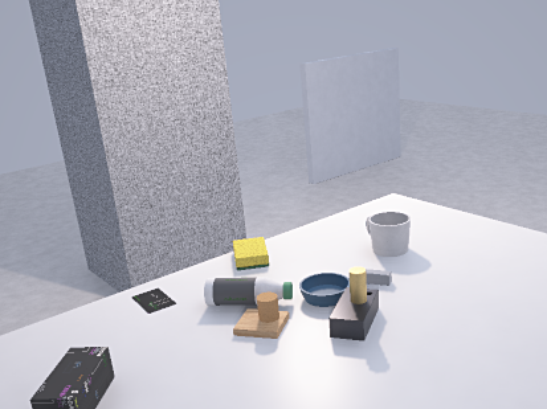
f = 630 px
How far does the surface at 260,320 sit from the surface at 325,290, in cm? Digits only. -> 15.0
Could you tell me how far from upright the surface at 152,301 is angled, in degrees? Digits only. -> 90
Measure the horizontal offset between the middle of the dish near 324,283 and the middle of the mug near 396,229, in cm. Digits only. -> 23.2
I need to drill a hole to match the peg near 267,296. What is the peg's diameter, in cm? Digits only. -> 3.4
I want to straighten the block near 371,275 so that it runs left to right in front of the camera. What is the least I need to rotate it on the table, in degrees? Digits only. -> 25
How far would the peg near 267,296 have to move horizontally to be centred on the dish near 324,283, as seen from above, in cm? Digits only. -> 12.5
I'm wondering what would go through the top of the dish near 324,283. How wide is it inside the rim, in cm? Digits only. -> 8.3
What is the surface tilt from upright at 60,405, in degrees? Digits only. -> 2
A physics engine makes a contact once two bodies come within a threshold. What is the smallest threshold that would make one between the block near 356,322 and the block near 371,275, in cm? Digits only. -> 8.2
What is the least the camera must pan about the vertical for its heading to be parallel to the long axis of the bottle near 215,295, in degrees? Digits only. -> 78
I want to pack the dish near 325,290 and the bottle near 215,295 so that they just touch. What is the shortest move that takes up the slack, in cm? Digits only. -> 1.1
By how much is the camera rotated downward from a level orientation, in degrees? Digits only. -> 19
